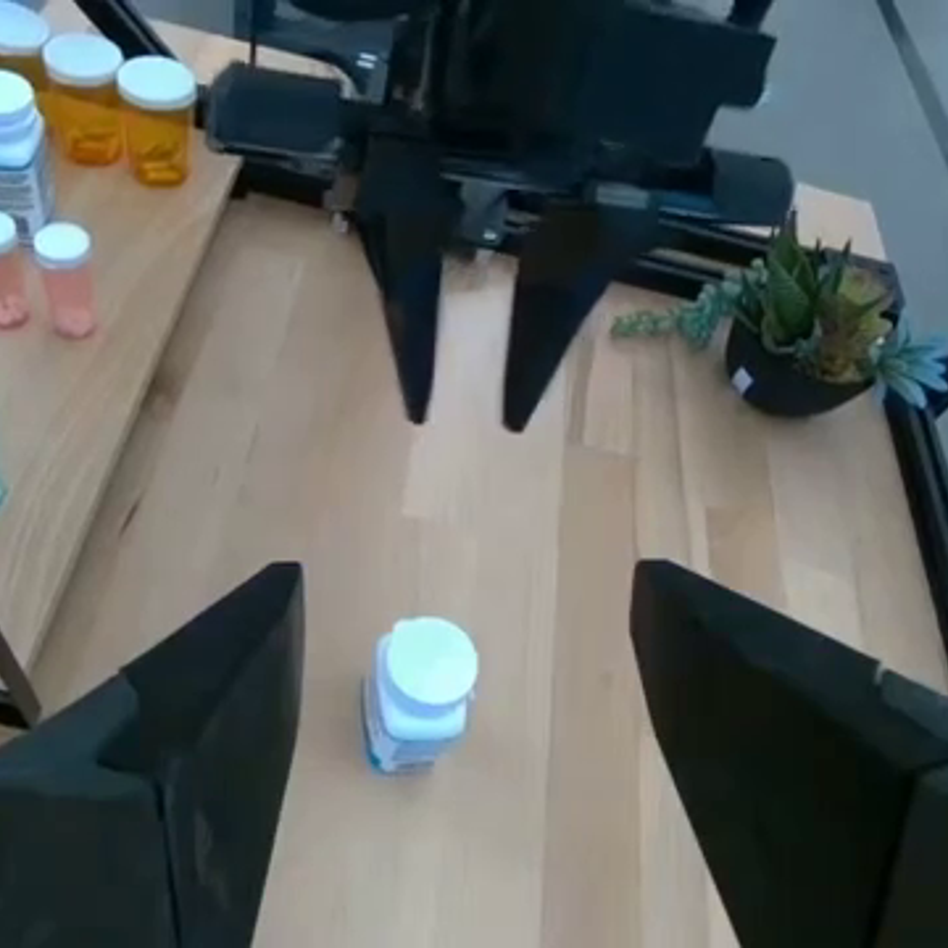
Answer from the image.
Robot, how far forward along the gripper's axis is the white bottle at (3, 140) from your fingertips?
Around 381 mm.
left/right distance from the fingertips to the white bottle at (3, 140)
215 mm to the left.
